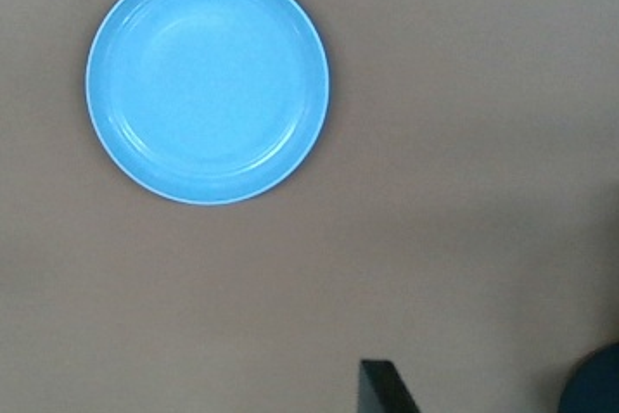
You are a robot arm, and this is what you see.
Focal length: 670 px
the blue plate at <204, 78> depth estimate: 56.9 centimetres
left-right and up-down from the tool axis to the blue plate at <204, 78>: right: 0.9 centimetres, then up: 5.8 centimetres
